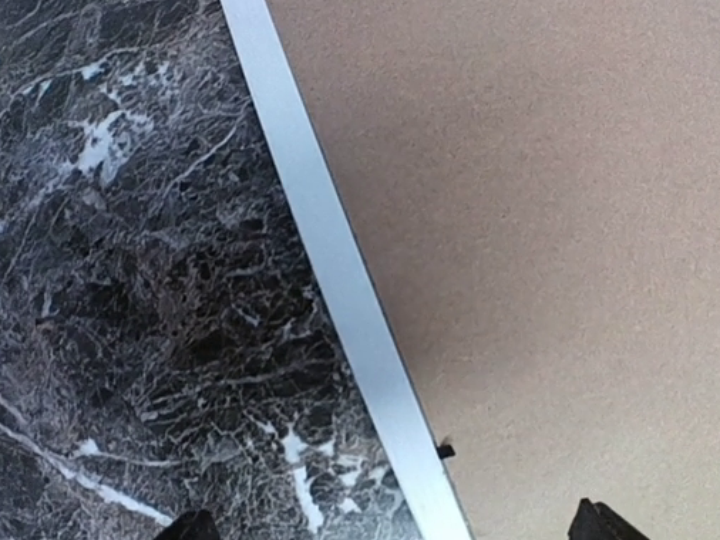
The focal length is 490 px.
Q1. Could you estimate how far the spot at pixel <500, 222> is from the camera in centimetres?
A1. About 16.2 centimetres

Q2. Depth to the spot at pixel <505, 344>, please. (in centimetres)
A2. About 15.8 centimetres

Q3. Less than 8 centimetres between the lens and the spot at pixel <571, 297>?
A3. No

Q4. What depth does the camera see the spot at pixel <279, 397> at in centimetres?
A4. About 16.0 centimetres

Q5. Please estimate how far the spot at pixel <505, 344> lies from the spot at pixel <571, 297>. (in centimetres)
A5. About 3.0 centimetres

